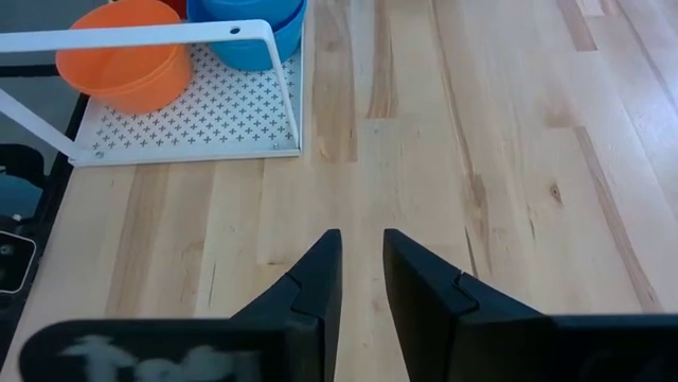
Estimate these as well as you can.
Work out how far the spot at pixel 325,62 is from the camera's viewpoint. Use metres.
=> About 0.374 m.
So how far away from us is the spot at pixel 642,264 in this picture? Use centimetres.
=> Roughly 27.2 cm from the viewpoint.
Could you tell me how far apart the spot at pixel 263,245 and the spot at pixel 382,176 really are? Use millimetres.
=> Roughly 121 mm in a straight line.
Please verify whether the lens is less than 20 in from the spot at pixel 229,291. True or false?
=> True.
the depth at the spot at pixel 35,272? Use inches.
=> About 11.2 in from the camera.
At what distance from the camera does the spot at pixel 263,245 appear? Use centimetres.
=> That's 29.0 cm.
